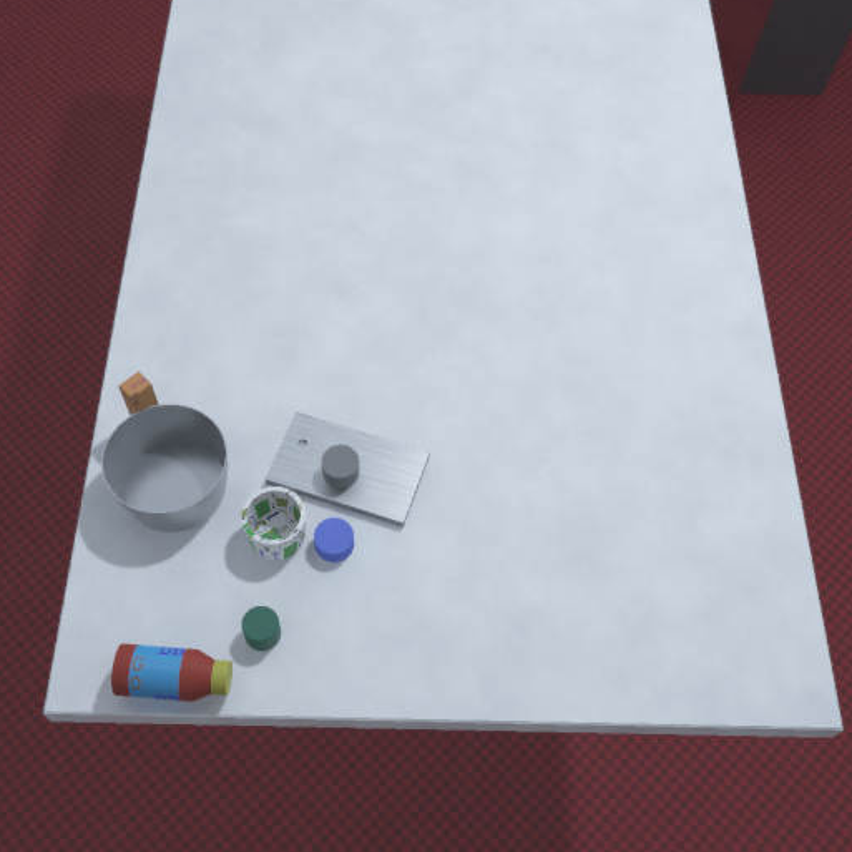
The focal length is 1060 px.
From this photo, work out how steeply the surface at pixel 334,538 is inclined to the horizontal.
Roughly 0°

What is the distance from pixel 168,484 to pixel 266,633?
Roughly 19.4 cm

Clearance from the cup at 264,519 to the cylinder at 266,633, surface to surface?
Roughly 5.4 cm

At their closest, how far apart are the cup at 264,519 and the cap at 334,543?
Roughly 0.8 cm

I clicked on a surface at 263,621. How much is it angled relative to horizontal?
Roughly 0°

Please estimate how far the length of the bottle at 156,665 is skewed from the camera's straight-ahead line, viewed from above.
Roughly 90°

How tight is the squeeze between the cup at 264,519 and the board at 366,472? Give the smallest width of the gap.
Roughly 1.8 cm

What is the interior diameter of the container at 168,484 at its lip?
Roughly 11.3 cm

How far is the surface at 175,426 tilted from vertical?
Roughly 9°

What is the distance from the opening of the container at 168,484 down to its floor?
Roughly 5.6 cm

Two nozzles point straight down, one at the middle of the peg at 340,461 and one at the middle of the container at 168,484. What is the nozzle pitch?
Roughly 16.3 cm

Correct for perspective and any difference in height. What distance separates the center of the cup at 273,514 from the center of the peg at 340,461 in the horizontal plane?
Roughly 8.6 cm

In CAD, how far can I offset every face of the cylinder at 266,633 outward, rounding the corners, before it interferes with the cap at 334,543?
Roughly 7.3 cm

